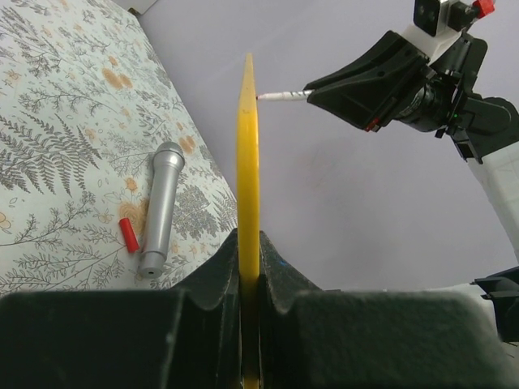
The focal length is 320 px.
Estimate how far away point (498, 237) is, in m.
0.655
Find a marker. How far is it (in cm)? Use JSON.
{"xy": [281, 96], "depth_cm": 34.1}
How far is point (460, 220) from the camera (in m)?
0.670
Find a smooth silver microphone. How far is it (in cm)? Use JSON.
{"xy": [168, 158], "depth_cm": 48.1}
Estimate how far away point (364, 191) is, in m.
0.713
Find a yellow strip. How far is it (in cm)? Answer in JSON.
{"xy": [247, 169], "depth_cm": 8.0}
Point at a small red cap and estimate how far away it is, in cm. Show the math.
Pixel: (132, 245)
Endpoints: (123, 218), (134, 251)
Apparent size = √((134 − 123)² + (251 − 218)²) = 35 px
Actual size ≈ 4.3 cm
Distance = focal length × actual size ÷ apparent size = 320 × 4.3 ÷ 35 = 39.3 cm
